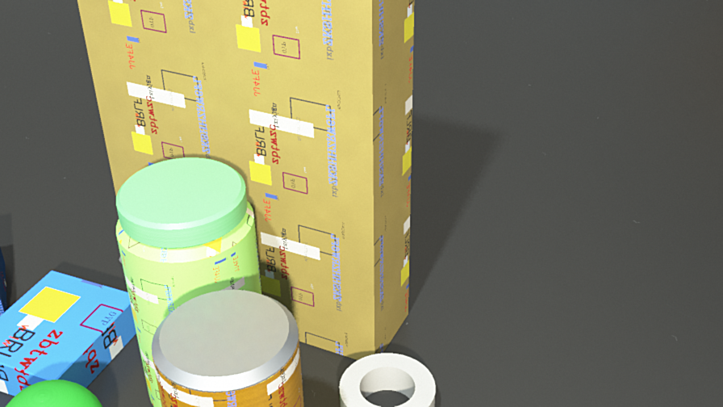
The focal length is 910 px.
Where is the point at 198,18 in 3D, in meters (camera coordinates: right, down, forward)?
(-0.086, -0.097, 0.479)

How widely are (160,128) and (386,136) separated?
0.458 feet

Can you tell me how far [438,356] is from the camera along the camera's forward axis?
56.8 cm

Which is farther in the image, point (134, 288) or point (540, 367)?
point (540, 367)

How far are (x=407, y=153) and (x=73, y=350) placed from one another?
0.229 metres

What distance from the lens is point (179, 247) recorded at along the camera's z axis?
17.63 inches

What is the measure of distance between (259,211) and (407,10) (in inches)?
5.80

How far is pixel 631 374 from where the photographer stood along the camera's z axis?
55.3cm

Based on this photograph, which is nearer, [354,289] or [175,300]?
[175,300]

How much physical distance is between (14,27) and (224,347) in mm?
735

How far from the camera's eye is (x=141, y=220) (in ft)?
1.461

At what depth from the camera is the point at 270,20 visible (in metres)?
0.460

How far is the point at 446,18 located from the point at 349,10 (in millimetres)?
591

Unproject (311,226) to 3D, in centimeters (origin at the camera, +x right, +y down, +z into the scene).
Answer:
(-2.8, 1.3, 52.2)

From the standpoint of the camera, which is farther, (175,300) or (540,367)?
(540,367)

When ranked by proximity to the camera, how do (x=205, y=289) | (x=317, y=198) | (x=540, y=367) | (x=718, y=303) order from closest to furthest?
1. (x=205, y=289)
2. (x=317, y=198)
3. (x=540, y=367)
4. (x=718, y=303)

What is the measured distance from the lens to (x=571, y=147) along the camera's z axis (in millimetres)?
776

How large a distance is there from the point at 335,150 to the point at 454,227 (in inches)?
8.59

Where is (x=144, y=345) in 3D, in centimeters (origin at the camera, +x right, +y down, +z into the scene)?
(-11.9, 7.7, 49.7)

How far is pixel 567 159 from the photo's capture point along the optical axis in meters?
0.760

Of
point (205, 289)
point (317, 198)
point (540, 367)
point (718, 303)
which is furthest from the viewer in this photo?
point (718, 303)

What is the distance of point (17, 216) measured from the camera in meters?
0.702

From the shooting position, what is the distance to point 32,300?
57.8 centimetres
